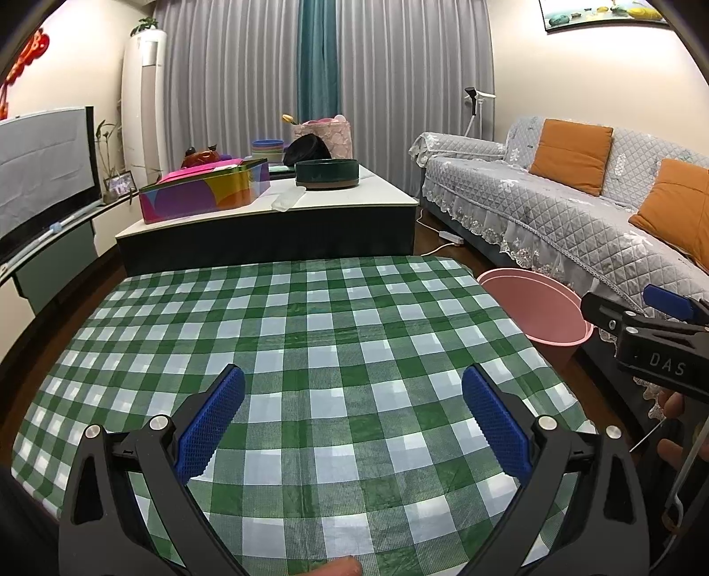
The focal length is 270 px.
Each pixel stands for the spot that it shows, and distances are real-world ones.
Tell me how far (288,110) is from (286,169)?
149.8 cm

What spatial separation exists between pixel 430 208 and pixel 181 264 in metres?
1.594

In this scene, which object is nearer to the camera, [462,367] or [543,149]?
[462,367]

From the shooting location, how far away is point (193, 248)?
429 millimetres

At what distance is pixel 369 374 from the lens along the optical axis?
26.0cm

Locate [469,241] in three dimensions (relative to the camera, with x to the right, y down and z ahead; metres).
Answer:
(0.565, -0.235, 1.248)

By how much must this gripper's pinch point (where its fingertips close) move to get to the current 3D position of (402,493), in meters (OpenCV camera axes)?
(0.035, 0.114, 0.025)

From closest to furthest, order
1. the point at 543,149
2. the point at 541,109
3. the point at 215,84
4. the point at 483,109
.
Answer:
the point at 543,149 → the point at 541,109 → the point at 215,84 → the point at 483,109

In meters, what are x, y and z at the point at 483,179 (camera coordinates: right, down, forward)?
(0.558, -0.473, 1.022)

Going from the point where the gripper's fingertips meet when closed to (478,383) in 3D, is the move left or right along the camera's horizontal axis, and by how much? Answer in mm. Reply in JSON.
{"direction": "right", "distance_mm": 48}

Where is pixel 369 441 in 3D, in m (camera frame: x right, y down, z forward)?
(0.012, 0.123, 0.197)

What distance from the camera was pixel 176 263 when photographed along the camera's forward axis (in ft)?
1.435

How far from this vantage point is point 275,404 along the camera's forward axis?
227 mm

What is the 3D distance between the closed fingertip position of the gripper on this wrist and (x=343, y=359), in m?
0.153

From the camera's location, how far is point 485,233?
1.060 meters

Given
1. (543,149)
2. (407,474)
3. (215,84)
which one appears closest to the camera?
(407,474)

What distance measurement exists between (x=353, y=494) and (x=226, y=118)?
2462 millimetres

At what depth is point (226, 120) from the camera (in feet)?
5.754

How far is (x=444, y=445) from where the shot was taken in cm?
18.8

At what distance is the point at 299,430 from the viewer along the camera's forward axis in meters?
0.204

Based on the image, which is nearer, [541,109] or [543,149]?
[543,149]

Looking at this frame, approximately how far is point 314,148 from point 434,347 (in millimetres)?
713

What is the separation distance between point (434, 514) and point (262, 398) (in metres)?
0.181

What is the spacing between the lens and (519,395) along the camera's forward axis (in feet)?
0.725

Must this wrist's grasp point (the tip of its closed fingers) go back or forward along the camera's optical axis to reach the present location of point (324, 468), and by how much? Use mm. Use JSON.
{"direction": "forward", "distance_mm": 44}

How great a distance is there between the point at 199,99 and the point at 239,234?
2.194 meters
